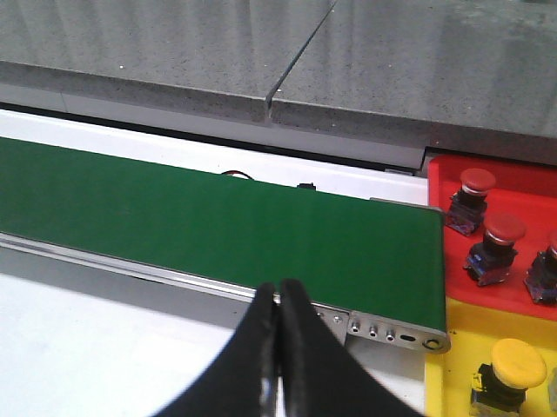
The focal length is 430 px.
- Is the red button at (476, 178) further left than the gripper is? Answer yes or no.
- No
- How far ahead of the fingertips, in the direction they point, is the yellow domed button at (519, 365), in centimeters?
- About 15.5 cm
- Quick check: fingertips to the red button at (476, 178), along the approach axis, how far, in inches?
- About 14.3 in
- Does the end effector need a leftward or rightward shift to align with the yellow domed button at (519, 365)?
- Right
